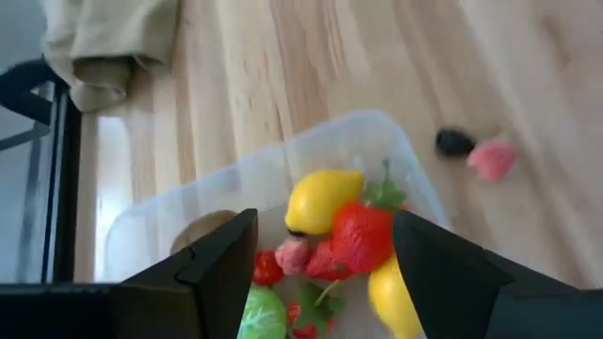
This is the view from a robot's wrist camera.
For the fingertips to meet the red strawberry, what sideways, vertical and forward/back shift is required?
Right 25 mm, down 43 mm and forward 64 mm

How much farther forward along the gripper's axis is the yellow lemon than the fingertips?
87 mm

